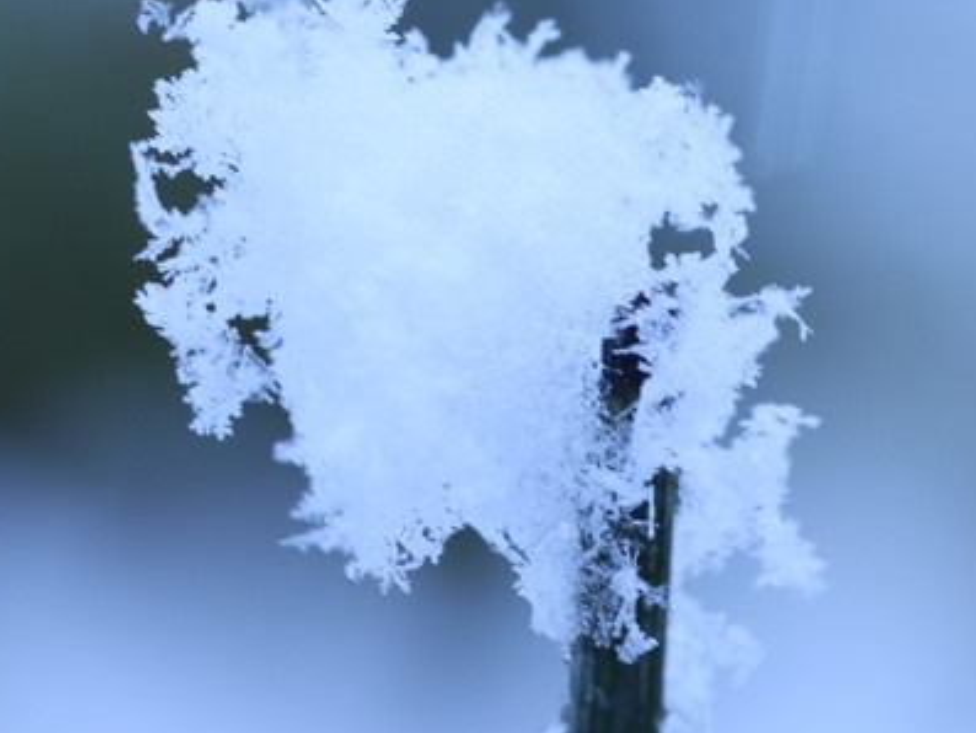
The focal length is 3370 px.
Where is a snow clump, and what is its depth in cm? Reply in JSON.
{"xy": [463, 293], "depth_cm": 9.4}
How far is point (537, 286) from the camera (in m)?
0.094
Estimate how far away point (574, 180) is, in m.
0.095
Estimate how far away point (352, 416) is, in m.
0.096
